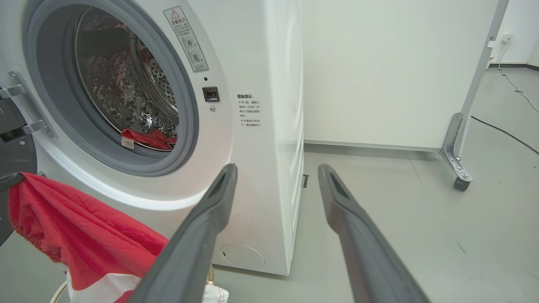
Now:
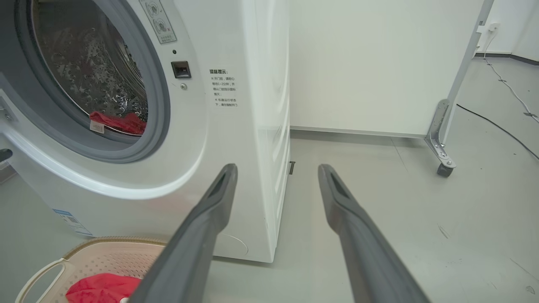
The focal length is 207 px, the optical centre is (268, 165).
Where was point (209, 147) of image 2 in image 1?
[232, 162]
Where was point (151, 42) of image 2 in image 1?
[185, 70]
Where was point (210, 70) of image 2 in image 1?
[238, 95]
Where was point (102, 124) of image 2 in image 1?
[132, 140]
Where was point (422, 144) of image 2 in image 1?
[438, 158]
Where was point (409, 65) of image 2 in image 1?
[421, 80]
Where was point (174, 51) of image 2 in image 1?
[205, 78]
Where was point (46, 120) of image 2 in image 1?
[83, 137]
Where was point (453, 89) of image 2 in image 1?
[467, 103]
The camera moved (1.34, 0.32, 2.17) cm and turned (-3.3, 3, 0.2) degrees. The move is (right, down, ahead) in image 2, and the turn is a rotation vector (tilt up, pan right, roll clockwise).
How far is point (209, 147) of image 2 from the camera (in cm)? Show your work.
Match in image 1: (232, 162)
Lens distortion: small
Without the rotation = (232, 162) rotated by (3.3, -3, -0.2) degrees = (221, 150)
Disparity in x = 221 - 209 = 12 px
Pixels from centre = 221 - 268 = -47 px
Depth = (focal length × move right - pixels from centre × move ahead) / disparity = (207 × 1.34 - (-47) × 2.17) / 12 = (277.38 - (-101.99)) / 12 = 379.37 / 12 = 31.6 cm
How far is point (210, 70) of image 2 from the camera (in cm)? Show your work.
Match in image 1: (238, 95)
Lens distortion: small
Without the rotation = (238, 95) rotated by (3.3, -3, -0.2) degrees = (226, 81)
Disparity in x = 226 - 210 = 16 px
Pixels from centre = 226 - 268 = -42 px
Depth = (focal length × move right - pixels from centre × move ahead) / disparity = (207 × 1.34 - (-42) × 2.17) / 16 = (277.38 - (-91.14)) / 16 = 368.52 / 16 = 23.0 cm
